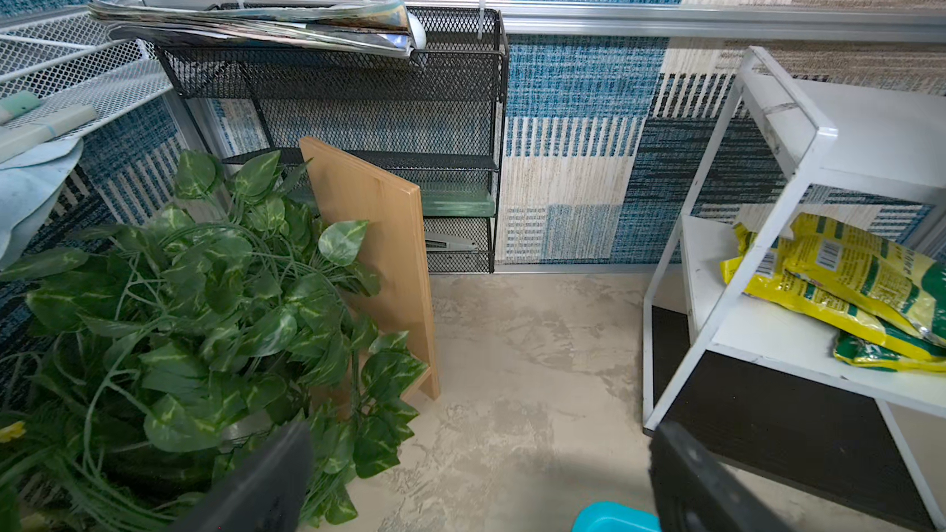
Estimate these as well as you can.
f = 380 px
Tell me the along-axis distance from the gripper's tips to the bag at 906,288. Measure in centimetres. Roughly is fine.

20 centimetres or so.

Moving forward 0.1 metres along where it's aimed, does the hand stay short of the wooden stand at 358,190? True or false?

true

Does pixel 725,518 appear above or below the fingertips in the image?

Pixel 725,518 appears below the fingertips in the image.

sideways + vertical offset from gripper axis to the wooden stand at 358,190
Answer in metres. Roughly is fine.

You'd move 0.12 metres to the left and 0.04 metres down.

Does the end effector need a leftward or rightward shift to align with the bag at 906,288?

I'm going with right.

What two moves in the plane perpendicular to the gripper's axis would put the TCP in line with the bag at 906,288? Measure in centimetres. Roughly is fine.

Aligning the claw with the bag at 906,288 in the gripper's frame takes 36 centimetres to the right and 10 centimetres down.

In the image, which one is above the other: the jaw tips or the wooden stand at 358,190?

The wooden stand at 358,190 appears above the jaw tips in the image.

